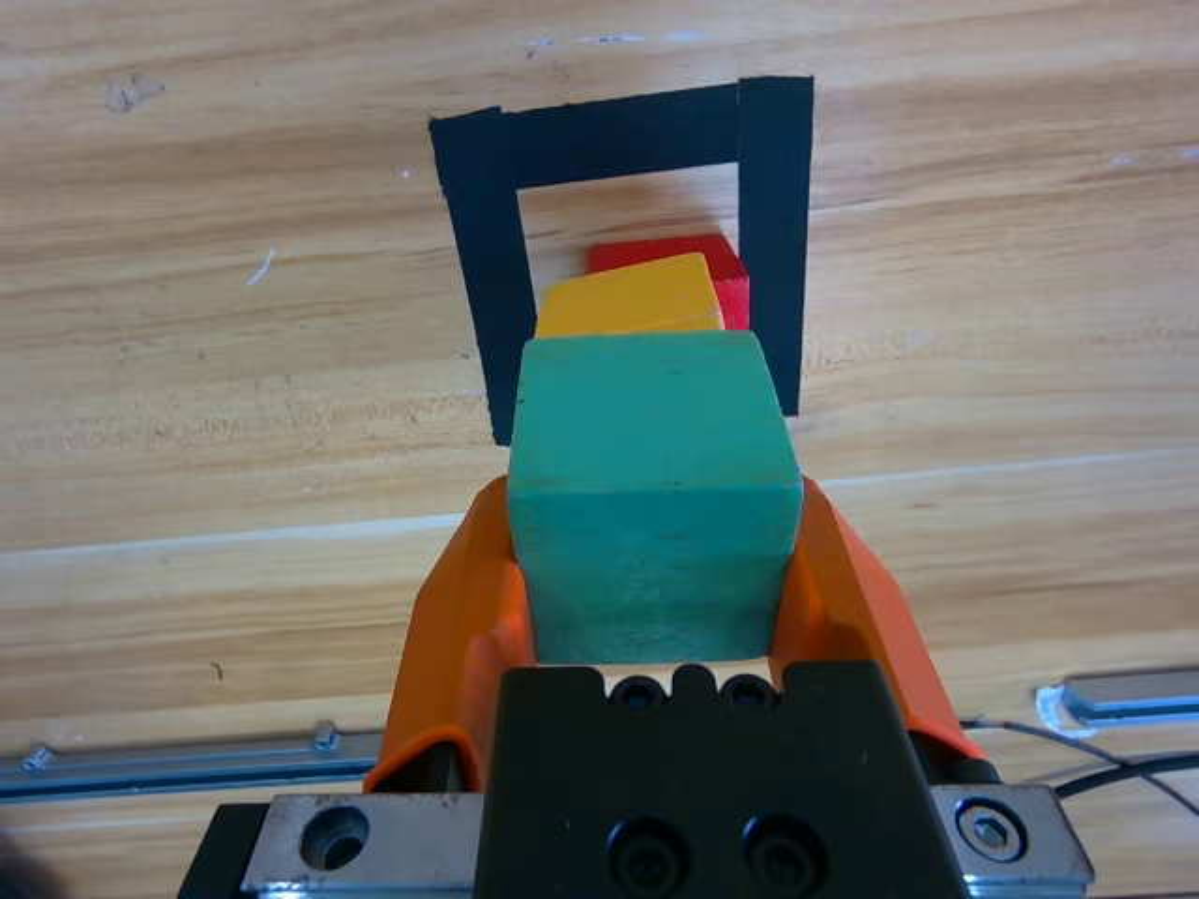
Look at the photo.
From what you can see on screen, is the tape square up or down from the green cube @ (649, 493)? Up.
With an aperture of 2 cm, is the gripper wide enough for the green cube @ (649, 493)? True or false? False.
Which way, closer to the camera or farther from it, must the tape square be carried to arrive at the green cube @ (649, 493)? Closer.
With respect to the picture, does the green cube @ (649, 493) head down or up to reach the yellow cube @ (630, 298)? Up.
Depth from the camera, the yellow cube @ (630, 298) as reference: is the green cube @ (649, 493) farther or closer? Closer.
